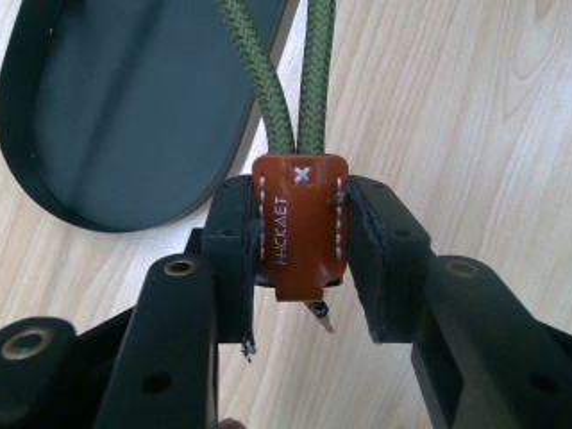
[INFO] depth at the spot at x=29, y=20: 24 centimetres.
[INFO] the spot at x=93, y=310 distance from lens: 26 centimetres.
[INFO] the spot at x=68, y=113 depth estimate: 27 centimetres.
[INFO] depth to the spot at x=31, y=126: 26 centimetres.
